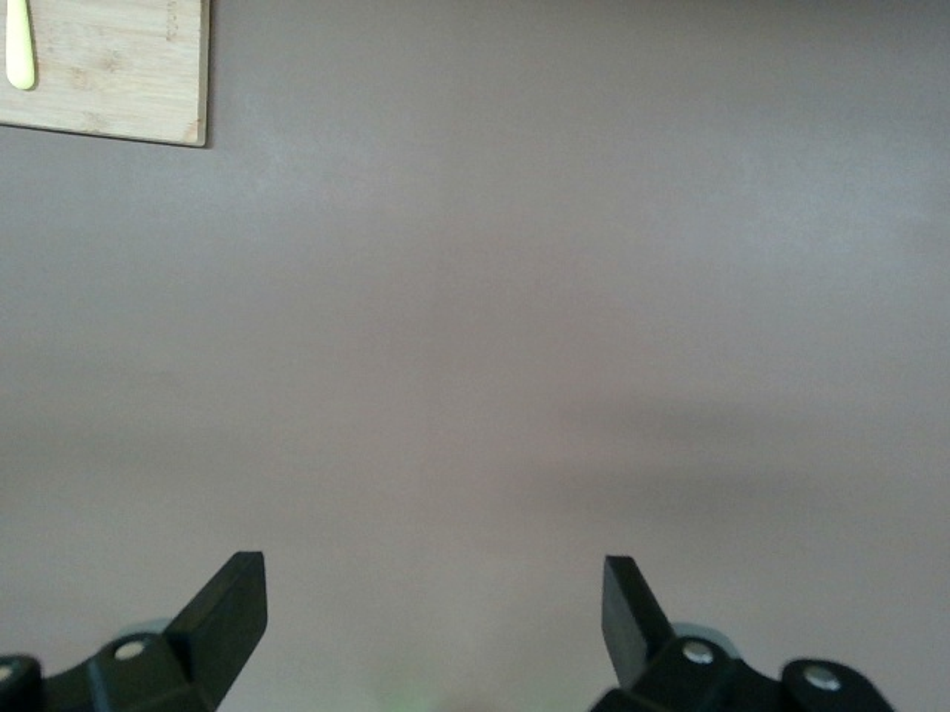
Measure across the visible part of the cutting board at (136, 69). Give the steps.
Physical size ≈ 16.0 cm
Endpoints: (36, 67), (207, 72)
Size in pixels = √((207 - 36)² + (72 - 67)²) = 171 px
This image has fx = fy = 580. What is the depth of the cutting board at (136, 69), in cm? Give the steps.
Depth = focal length · physical size / size in pixels = 580 · 16.0 / 171 = 54.3 cm
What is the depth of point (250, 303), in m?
0.58
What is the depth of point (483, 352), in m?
0.60
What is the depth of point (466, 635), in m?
0.66
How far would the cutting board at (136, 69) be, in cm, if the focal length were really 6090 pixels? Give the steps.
Depth = focal length · physical size / size in pixels = 6090 · 16.0 / 171 = 569.8 cm
